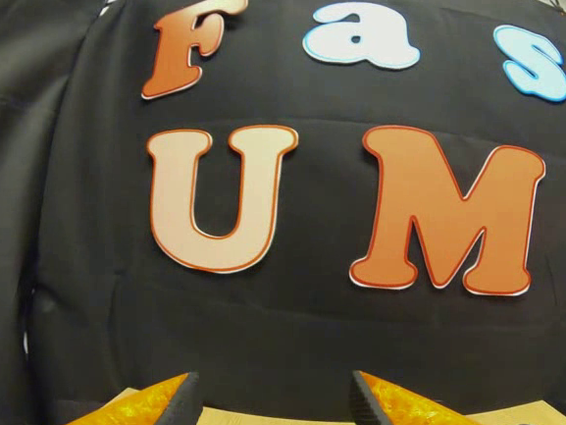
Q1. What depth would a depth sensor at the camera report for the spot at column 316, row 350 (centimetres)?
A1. 53.9cm

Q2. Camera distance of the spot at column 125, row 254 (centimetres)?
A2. 62.9cm

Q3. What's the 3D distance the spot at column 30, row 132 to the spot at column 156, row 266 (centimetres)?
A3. 45.6cm

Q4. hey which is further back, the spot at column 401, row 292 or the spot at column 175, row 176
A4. the spot at column 175, row 176

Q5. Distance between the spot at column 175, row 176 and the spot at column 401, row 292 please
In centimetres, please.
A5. 50.5cm

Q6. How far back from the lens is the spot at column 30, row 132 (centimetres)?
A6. 50.1cm

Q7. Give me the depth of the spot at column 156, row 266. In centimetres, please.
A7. 60.5cm

